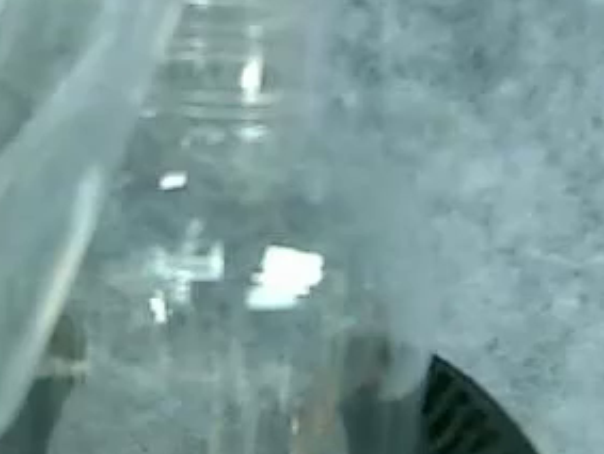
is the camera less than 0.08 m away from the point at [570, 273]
No.
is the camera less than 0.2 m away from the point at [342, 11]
Yes.
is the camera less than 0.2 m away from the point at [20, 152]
Yes.
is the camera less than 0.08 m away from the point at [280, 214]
No.
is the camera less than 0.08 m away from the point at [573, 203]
No.
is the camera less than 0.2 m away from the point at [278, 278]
Yes.
